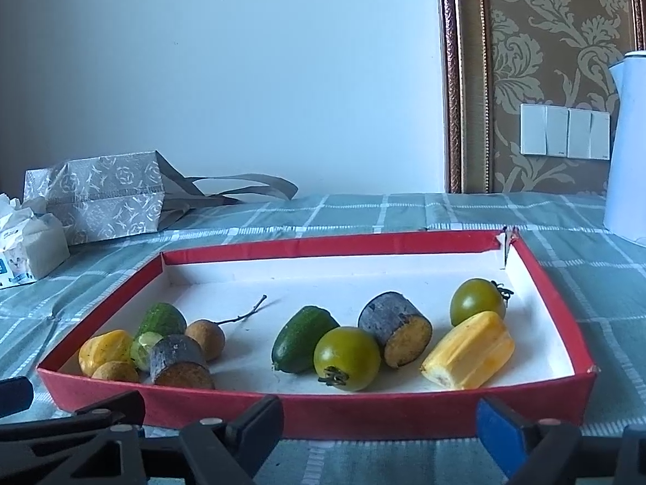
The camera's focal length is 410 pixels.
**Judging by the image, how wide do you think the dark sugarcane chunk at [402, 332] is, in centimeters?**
Approximately 2.9 centimeters

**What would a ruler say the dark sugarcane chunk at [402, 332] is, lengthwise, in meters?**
Approximately 0.042 meters

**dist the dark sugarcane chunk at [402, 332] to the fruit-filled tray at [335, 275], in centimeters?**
Approximately 14.0 centimeters

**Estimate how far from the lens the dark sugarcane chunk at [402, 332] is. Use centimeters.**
Approximately 21.8 centimeters

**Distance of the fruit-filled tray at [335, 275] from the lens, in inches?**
Approximately 13.5 inches

